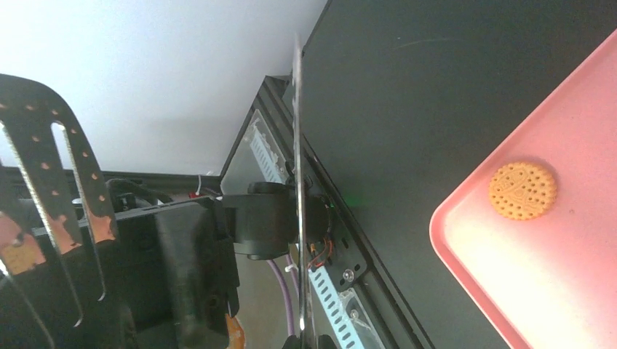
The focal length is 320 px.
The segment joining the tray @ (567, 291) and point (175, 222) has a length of 27.9 cm.
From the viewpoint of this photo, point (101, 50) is 46.5 cm away.
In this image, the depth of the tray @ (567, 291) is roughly 23.2 cm.
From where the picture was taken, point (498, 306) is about 26.9 cm away.
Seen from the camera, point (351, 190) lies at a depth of 42.0 cm.
